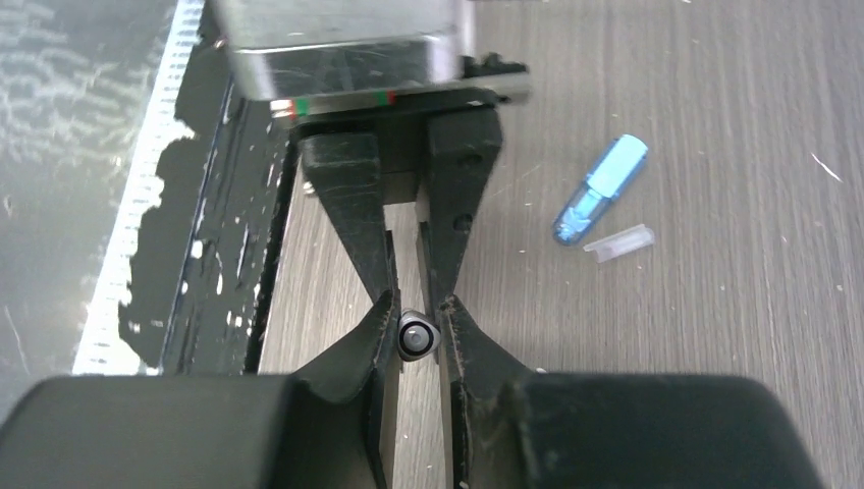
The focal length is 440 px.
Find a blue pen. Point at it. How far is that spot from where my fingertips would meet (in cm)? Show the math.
Where the fingertips would meet: at (417, 303), depth ≈ 14.9 cm
Blue pen: at (616, 168), depth ≈ 29.6 cm
Ahead = object depth − fingertip depth = 29.6 − 14.9 = 14.7 cm
Right of the fingertips ≈ 13.1 cm
Down from the fingertips ≈ -7.3 cm
Straight-line distance = √(ahead² + right² + down²) = √(14.7² + 13.1² + (-7.3)²) = 21.0 cm
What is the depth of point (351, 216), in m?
0.147
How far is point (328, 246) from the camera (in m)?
0.318
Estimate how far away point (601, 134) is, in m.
0.318
